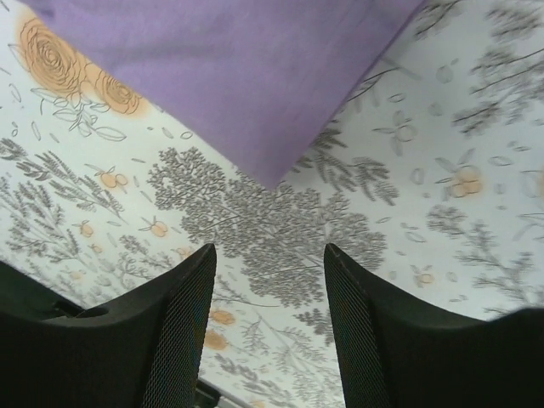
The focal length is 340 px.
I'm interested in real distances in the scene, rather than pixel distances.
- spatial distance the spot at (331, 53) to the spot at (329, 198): 7.6 centimetres
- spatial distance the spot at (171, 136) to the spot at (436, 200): 15.0 centimetres
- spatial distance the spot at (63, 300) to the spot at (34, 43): 24.9 centimetres
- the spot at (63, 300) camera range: 33.2 centimetres
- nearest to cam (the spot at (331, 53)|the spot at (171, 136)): the spot at (331, 53)
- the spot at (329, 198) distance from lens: 18.9 centimetres
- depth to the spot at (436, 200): 17.3 centimetres
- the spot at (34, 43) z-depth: 18.3 centimetres
